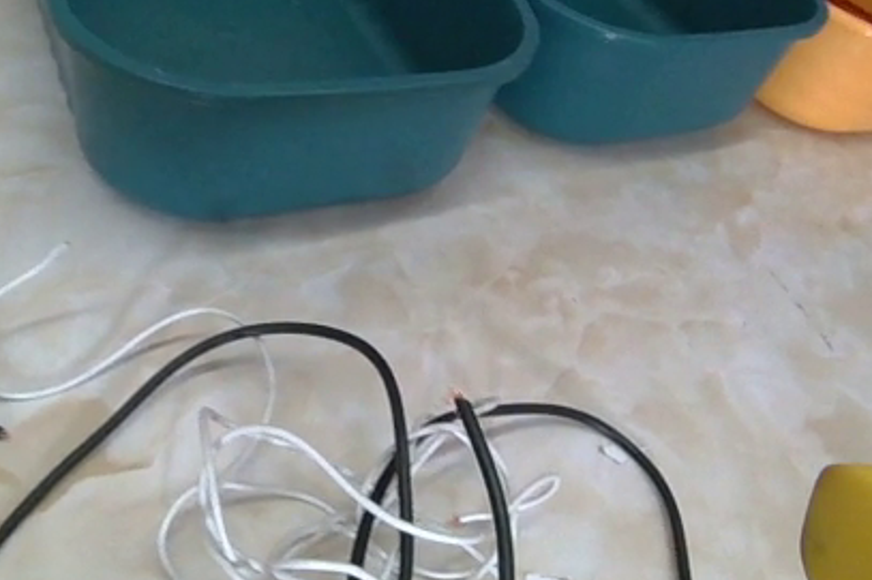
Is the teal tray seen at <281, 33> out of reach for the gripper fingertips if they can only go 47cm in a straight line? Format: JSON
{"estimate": false}
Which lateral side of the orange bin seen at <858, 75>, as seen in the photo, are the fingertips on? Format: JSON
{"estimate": "left"}
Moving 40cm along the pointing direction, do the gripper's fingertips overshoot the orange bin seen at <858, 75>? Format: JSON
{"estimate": true}
